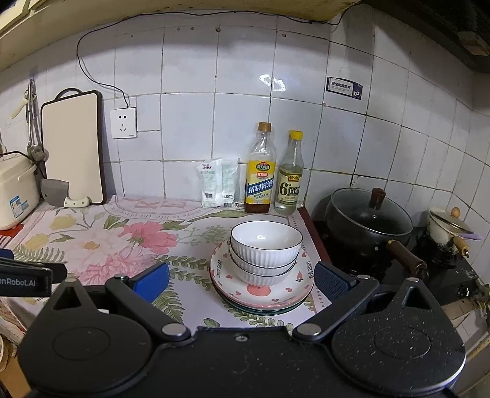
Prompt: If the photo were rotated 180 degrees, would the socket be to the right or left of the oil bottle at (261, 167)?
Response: Right

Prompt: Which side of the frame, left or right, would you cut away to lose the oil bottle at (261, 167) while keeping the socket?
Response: Right

